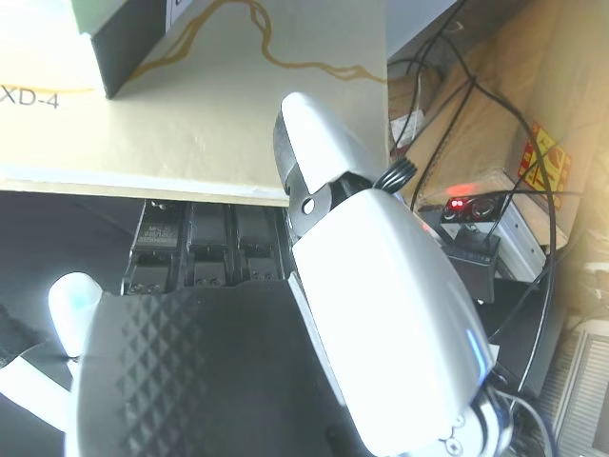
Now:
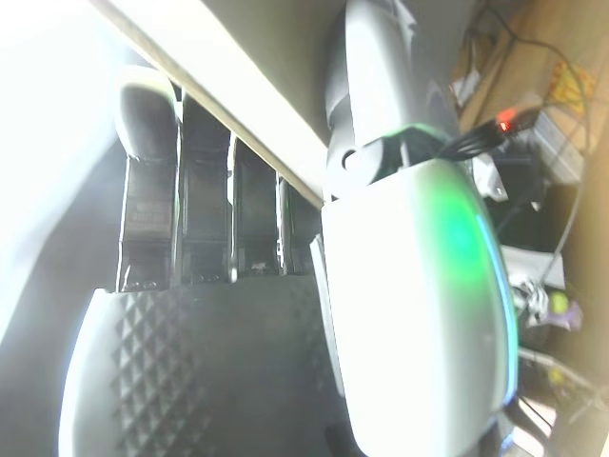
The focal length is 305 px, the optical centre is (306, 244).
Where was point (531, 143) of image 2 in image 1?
[492, 237]
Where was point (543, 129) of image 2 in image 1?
[508, 220]
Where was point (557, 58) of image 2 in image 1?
[531, 123]
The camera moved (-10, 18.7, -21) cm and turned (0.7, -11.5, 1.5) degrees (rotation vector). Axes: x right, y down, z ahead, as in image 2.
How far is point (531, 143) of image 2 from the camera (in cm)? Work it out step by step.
Match in image 1: (492, 237)
Lens distortion: too large to triangulate
Estimated depth ≈ 57.3 cm
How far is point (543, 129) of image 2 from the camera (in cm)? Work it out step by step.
Match in image 1: (508, 220)
Lens distortion: too large to triangulate
Estimated depth ≈ 56.1 cm
